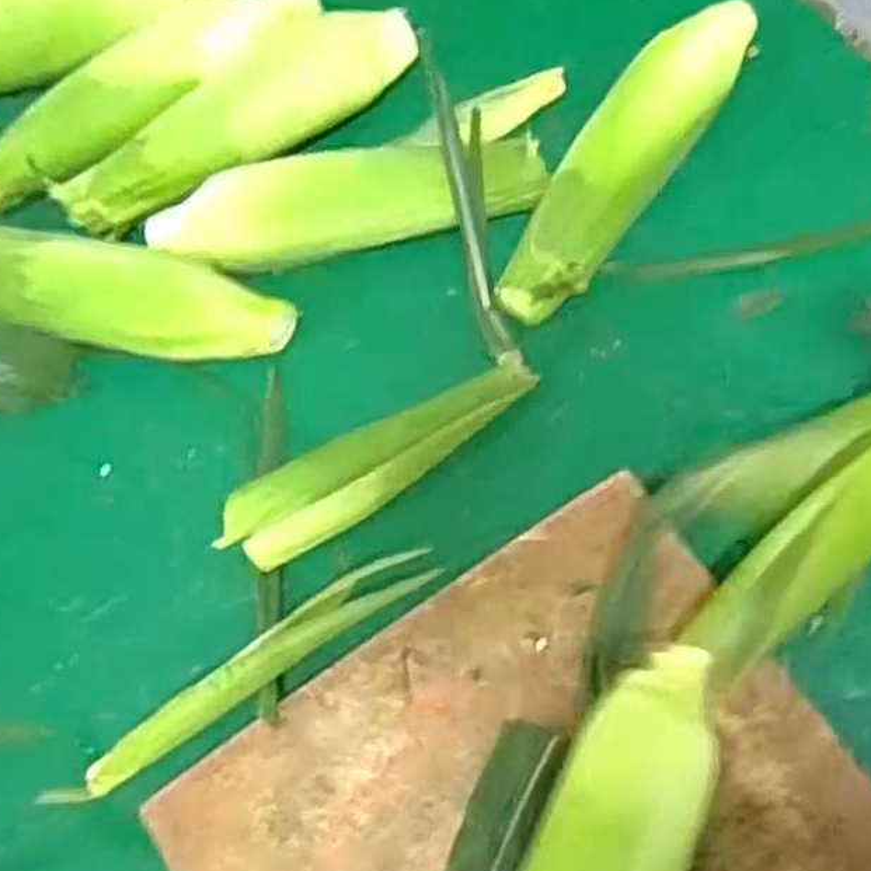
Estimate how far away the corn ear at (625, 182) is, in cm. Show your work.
Opposite edges: (740, 0), (508, 315)
Real span ≈ 23.0 cm
Span in the image = √((740 - 508)² + (315 - 0)²) = 391 px
Focal length ≈ 990 px
Depth = focal length × real span / span in the image = 990 × 23.0 / 391 = 58.2 cm
